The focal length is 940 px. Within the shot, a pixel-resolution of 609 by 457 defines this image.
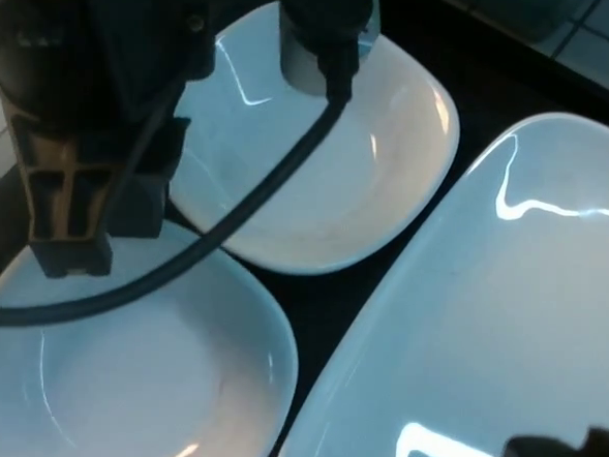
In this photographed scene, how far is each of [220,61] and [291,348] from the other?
0.482ft

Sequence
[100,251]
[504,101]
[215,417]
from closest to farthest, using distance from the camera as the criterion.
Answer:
[100,251] → [215,417] → [504,101]

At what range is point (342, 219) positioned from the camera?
0.421 meters

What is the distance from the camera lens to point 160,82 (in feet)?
0.939

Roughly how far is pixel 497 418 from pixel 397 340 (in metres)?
0.051

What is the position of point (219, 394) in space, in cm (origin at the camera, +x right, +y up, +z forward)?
(-3.5, -7.0, 38.9)

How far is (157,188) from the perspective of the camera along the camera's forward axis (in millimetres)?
322

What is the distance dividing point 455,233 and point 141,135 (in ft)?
0.584

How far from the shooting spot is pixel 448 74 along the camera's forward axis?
46.3 cm

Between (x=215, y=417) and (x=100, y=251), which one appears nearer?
(x=100, y=251)

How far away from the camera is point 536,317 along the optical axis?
40.6 cm

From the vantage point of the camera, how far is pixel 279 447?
1.241 feet

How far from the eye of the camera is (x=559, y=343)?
1.318ft

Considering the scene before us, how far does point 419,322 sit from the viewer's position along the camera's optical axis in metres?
0.404

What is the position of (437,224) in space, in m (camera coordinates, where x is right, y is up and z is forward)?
(0.057, 0.001, 0.413)

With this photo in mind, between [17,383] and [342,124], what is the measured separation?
188 millimetres

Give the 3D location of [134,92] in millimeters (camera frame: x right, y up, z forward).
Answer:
(-50, 40, 275)

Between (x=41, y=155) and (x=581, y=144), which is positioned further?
(x=581, y=144)

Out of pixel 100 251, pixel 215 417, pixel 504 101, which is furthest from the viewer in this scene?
pixel 504 101

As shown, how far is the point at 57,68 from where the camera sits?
0.262 metres

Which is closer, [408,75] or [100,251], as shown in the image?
[100,251]

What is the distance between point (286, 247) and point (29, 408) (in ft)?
0.423

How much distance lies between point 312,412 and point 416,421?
43 millimetres
